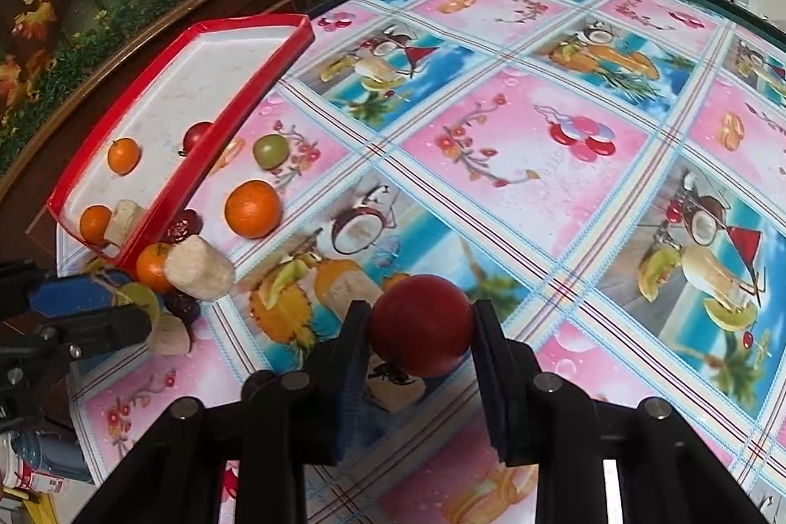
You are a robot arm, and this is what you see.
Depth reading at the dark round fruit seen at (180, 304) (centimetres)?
The distance from the camera to the dark round fruit seen at (180, 304) comes out to 18.4 centimeters.
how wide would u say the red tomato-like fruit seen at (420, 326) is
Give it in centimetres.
A grasp on the red tomato-like fruit seen at (420, 326) requires a jaw opening of about 3.0 centimeters.
